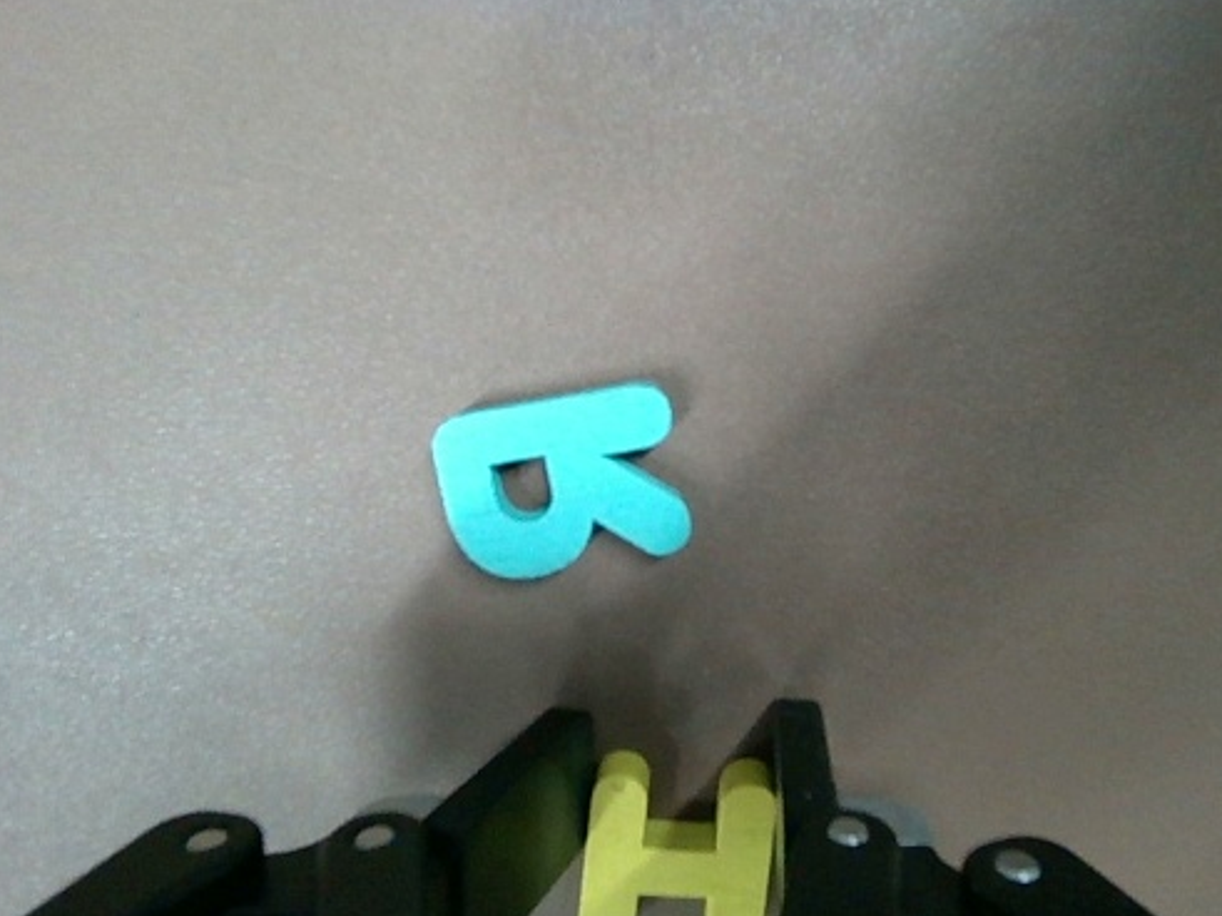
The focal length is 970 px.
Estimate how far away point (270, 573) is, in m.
0.14
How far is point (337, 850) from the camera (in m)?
0.10
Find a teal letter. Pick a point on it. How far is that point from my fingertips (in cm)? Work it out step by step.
Where the fingertips would meet: pixel (674, 783), depth ≈ 16.4 cm
Teal letter: pixel (581, 431), depth ≈ 13.7 cm
Forward = object depth − fingertip depth = 13.7 − 16.4 = -2.7 cm
Right of the fingertips ≈ -1.1 cm
Down from the fingertips ≈ -6.0 cm
Distance = √(forward² + right² + down²) = √((-2.7)² + (-1.1)² + (-6.0)²) = 6.7 cm
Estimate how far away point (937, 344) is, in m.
0.15
